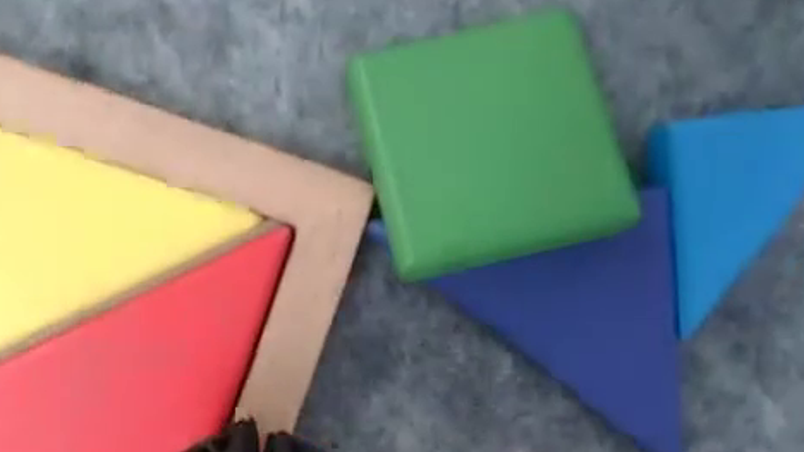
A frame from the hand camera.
Question: In the image, should the light blue triangle @ (737,171) move up or down to reach the red triangle @ (23,449)?
Answer: down

Question: To reach the light blue triangle @ (737,171), which way would the red triangle @ (23,449) need to slide across the image, right or left?
Answer: right

Question: To drag the red triangle @ (23,449) across to the dark blue triangle @ (588,308), does it go up or down in the image?
Answer: up

Question: Is the green square under 5 cm wide? Reply YES or NO.
Answer: YES

Question: Reply with right or left: which side of the dark blue triangle @ (588,308) is the red triangle @ (23,449) on in the image?
Answer: left

Question: The green square is the destination. Which way should the red triangle @ (23,449) be pushed: left or right?
Answer: right

